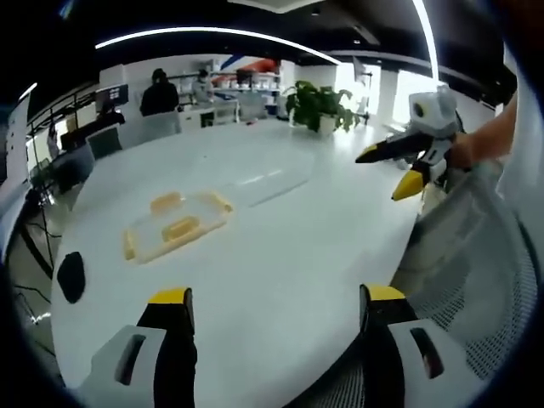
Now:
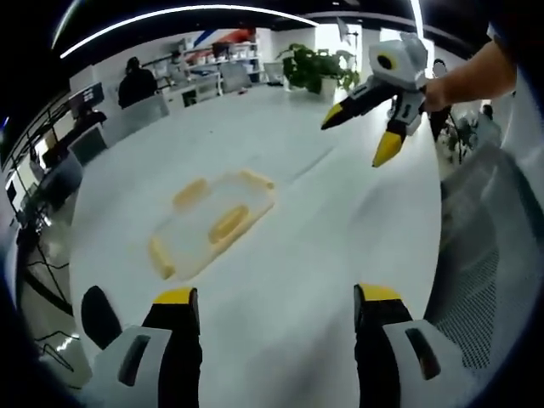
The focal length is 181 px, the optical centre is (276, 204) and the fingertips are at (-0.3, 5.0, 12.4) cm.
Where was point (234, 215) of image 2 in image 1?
[184, 222]
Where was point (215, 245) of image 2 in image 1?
[167, 242]
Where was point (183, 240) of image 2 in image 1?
[148, 236]
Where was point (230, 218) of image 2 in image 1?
[181, 224]
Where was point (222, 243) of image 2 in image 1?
[173, 242]
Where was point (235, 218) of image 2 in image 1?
[184, 225]
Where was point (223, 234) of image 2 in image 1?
[174, 235]
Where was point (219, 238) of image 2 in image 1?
[171, 238]
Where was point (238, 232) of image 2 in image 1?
[189, 238]
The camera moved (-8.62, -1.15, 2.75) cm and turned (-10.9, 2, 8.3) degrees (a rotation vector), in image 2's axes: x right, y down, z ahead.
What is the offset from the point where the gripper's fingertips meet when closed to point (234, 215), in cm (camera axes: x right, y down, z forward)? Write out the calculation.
Same point in image 1: (184, 222)
Lens distortion: too large to triangulate
Estimated depth ≈ 19.9 cm
Right of the camera ≈ -4.8 cm
Down from the camera ≈ 1.2 cm
From the fingertips = (right, down, depth) − fingertips = (-4.8, 1.2, 19.9) − (-0.3, 5.0, 12.4) = (-4.5, -3.8, 7.5) cm
Between the fingers? no
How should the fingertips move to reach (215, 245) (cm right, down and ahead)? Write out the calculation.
Same point in image 1: (167, 242)
Lens distortion: too large to triangulate
Estimated depth ≈ 19.0 cm
Right of the camera ≈ -6.8 cm
Down from the camera ≈ 4.5 cm
From the fingertips = (right, down, depth) − fingertips = (-6.8, 4.5, 19.0) − (-0.3, 5.0, 12.4) = (-6.5, -0.5, 6.6) cm
Between the fingers? no
